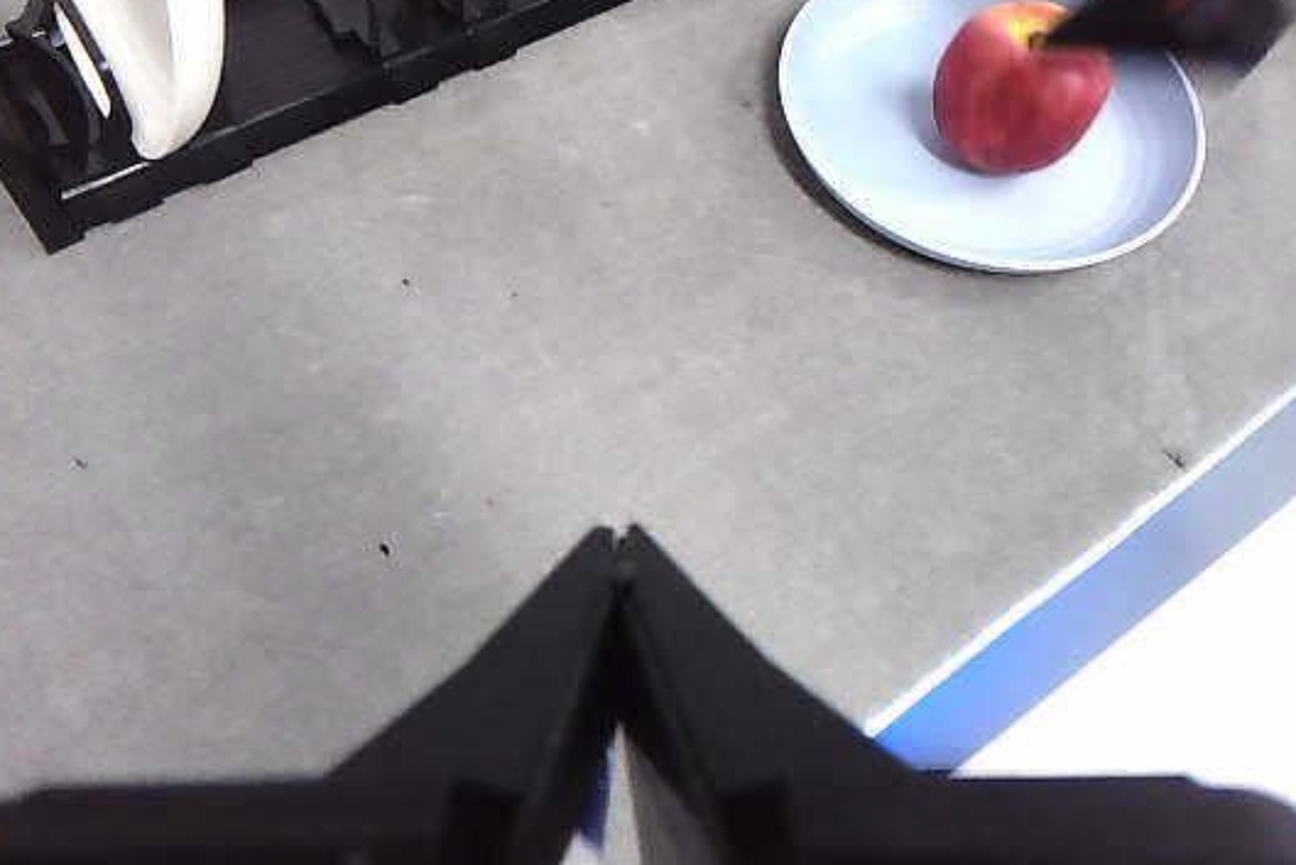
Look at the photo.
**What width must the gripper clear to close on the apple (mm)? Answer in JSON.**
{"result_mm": 70}

